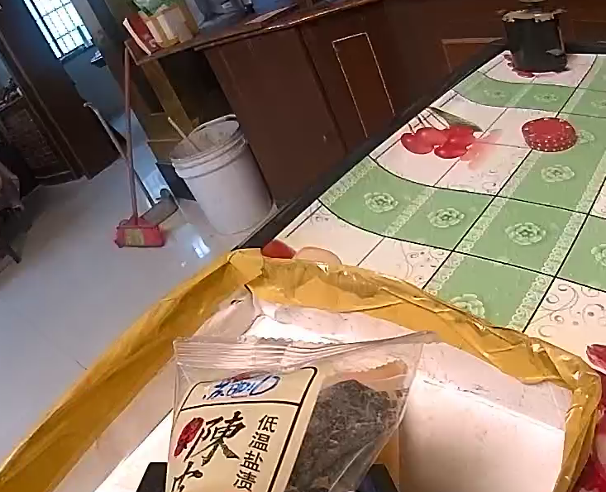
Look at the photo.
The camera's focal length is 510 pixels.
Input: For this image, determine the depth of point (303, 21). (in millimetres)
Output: 1285 mm
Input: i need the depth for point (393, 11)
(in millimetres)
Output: 1242 mm
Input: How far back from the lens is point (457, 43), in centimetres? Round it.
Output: 119 cm
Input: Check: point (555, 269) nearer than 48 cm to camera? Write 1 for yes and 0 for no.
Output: 1
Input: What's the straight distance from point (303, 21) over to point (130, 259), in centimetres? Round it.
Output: 133 cm
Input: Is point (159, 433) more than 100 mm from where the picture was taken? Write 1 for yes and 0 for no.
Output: 1
